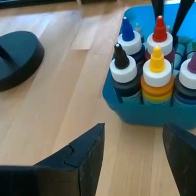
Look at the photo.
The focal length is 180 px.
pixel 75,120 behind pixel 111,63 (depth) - 95 millimetres.
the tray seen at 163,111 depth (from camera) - 189 millimetres.
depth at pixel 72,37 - 392 millimetres.
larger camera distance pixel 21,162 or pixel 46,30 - Pixel 46,30.
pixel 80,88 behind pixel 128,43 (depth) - 113 millimetres.
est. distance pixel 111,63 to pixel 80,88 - 133 millimetres.
